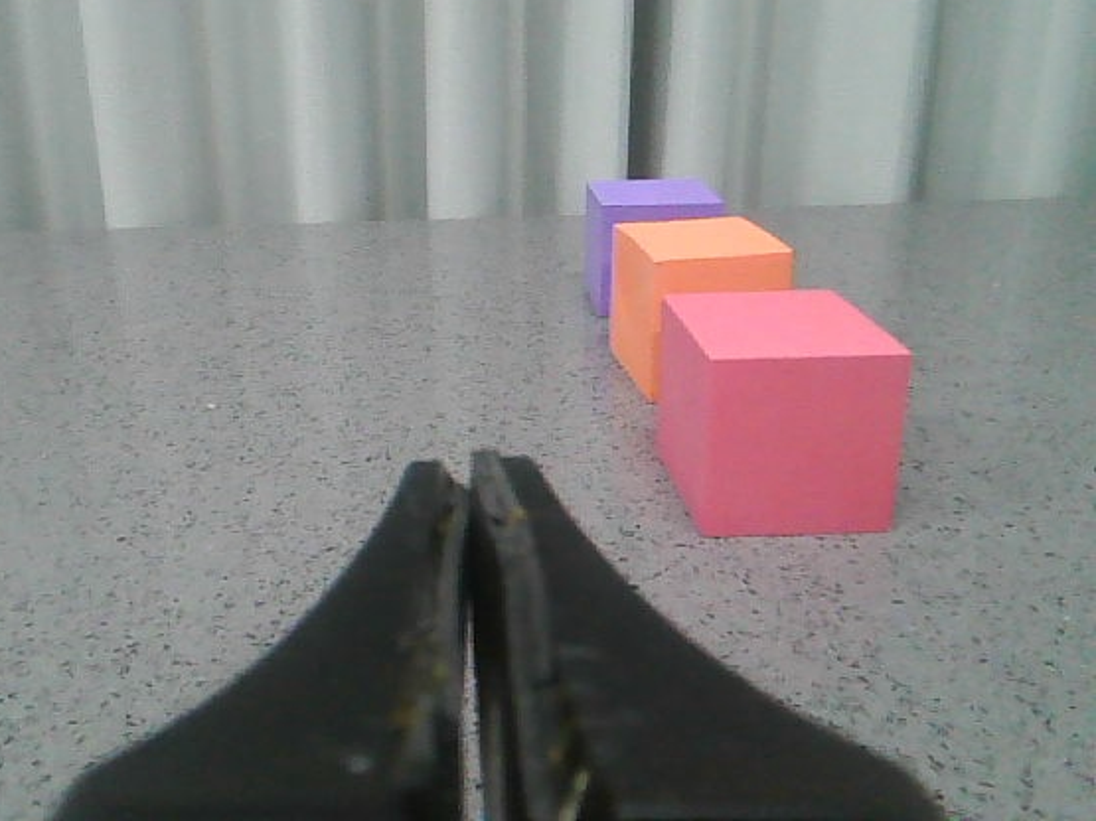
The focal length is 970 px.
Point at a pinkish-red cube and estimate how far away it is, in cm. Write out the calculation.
Pixel: (782, 411)
Opposite edges: (660, 413), (903, 413)
Apparent size = 903 - 660 = 243 px
Real size ~ 7.9 cm
Depth = focal length * real size / apparent size = 970 * 7.9 / 243 = 31.5 cm
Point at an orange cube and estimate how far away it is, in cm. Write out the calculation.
Pixel: (725, 253)
Opposite edges: (611, 332), (747, 220)
Apparent size = sqrt((747 - 611)**2 + (332 - 220)**2) = 176 px
Real size ~ 7.7 cm
Depth = focal length * real size / apparent size = 970 * 7.7 / 176 = 42.4 cm
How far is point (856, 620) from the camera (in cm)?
26.4
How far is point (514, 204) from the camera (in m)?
0.738
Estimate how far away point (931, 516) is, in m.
0.313
